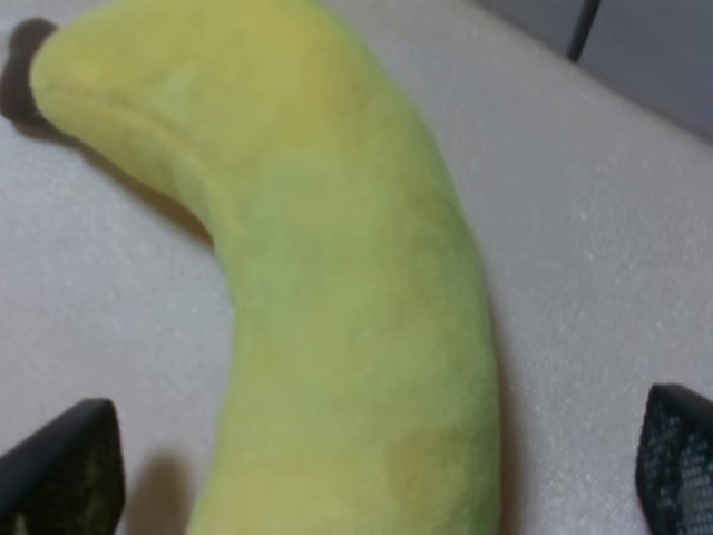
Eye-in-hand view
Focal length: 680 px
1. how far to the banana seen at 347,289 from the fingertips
Distance is 0.033 meters.
